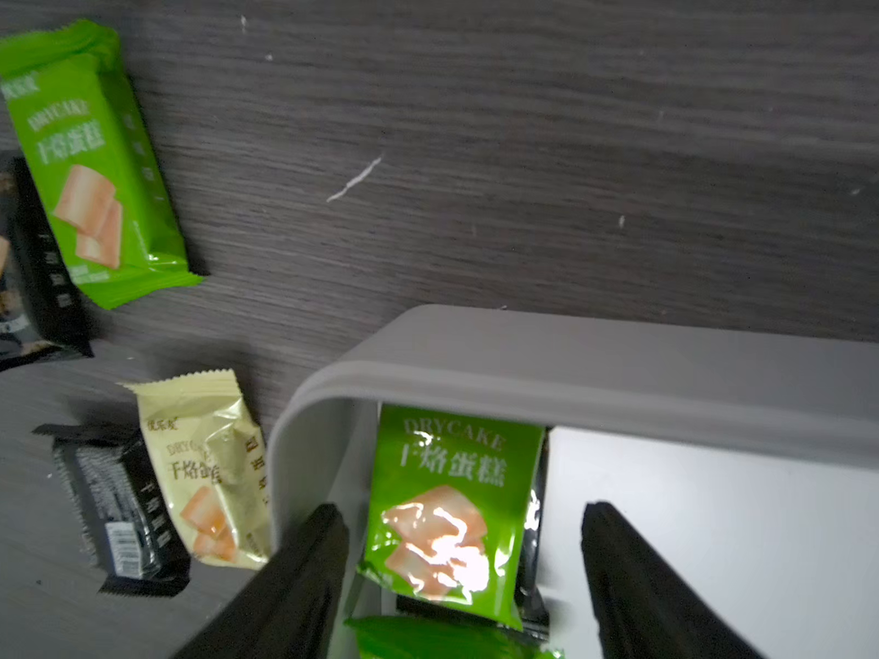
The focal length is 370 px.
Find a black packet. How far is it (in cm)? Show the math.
Position in the image: (134, 545)
Edge pixels: (84, 425), (155, 596)
Size in pixels = √((155 - 84)² + (596 - 425)²) = 185 px
True size ≈ 7.7 cm
Depth = focal length × true size / size in pixels = 370 × 7.7 / 185 = 15.4 cm
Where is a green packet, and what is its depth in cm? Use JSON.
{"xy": [64, 83], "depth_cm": 11.5}
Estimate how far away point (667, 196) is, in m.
0.099
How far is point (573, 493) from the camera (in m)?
0.119
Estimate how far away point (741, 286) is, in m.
0.100
